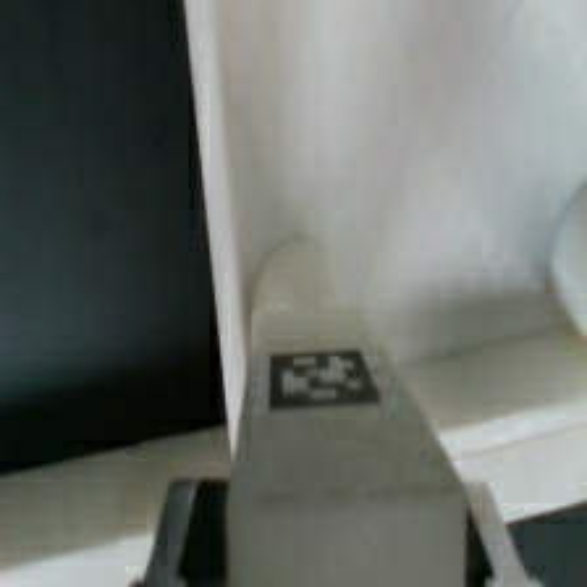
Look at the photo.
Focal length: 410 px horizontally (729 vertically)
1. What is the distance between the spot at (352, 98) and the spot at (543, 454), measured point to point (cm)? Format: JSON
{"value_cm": 9.7}
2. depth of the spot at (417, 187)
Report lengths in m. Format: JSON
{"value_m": 0.145}
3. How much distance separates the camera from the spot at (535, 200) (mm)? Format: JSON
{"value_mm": 152}
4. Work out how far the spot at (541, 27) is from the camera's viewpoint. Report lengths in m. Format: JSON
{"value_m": 0.137}
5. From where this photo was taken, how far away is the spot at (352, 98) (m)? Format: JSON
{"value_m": 0.135}
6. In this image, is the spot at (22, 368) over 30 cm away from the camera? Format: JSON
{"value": false}
